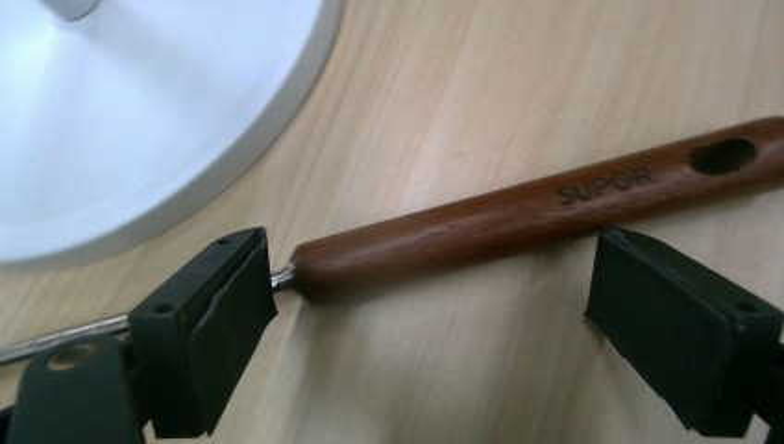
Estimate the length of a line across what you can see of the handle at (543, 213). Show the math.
Physical size ≈ 1.6 cm
Endpoints: (534, 180), (550, 239)
Size in the image = √((550 − 534)² + (239 − 180)²) = 61 px
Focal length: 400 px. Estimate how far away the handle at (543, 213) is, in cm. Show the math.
Depth = focal length × physical size / size in the image = 400 × 1.6 / 61 = 10.5 cm
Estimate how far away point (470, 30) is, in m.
0.135
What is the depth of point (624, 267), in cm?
7.8
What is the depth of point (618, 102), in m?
0.120
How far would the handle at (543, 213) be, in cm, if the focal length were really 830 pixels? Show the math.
Depth = focal length × physical size / size in the image = 830 × 1.6 / 61 = 21.8 cm
